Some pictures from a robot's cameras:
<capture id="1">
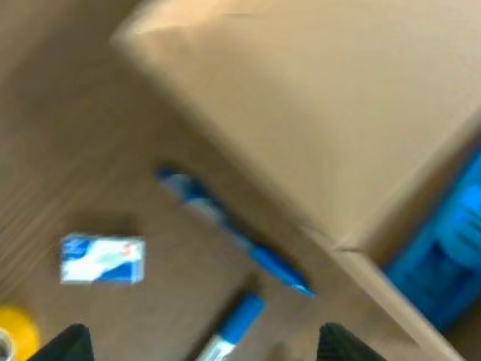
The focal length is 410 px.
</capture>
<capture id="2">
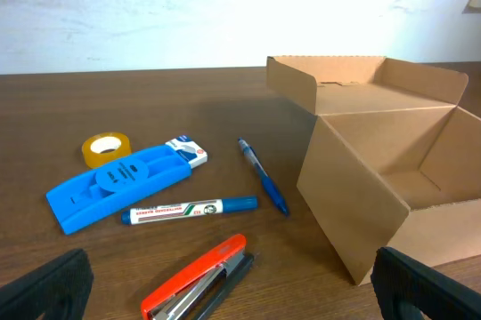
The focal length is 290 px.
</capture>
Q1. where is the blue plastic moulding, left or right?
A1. left

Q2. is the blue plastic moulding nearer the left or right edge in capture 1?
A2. right

